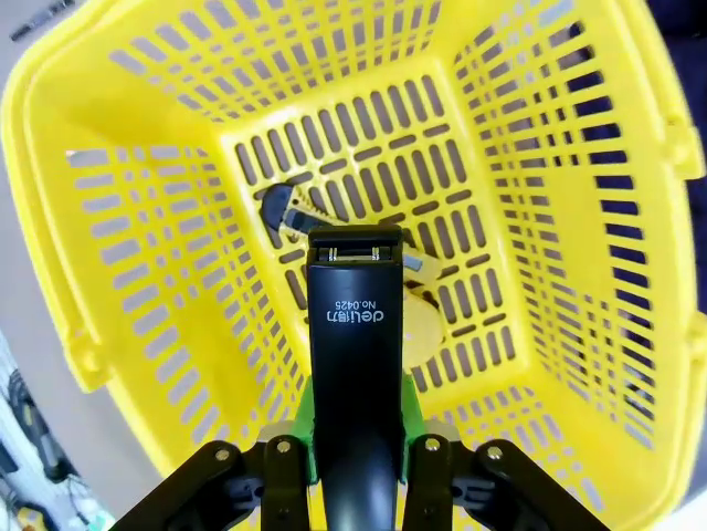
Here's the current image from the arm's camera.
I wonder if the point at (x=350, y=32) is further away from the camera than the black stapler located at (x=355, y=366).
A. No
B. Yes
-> B. Yes
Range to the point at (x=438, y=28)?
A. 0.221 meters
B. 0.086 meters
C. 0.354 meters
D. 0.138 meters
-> A. 0.221 meters
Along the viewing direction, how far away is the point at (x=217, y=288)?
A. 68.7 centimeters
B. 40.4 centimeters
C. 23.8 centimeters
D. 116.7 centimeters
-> C. 23.8 centimeters
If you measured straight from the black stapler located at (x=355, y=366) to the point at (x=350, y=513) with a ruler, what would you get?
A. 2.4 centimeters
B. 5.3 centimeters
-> B. 5.3 centimeters
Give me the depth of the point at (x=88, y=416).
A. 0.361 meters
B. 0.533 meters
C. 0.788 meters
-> A. 0.361 meters
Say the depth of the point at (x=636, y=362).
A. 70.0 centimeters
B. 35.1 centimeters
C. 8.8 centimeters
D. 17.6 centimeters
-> D. 17.6 centimeters
